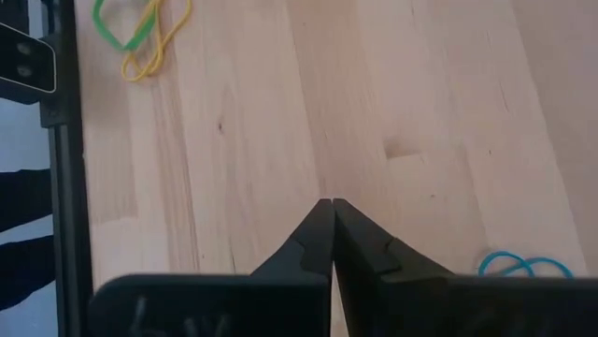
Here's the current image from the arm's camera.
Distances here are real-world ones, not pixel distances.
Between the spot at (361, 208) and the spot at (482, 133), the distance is 0.09 m.
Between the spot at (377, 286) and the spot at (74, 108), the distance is 0.28 m.
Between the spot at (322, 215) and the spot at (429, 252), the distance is 0.13 m.
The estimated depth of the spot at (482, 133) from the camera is 0.19 m.
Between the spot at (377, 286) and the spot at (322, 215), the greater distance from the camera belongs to the spot at (322, 215).
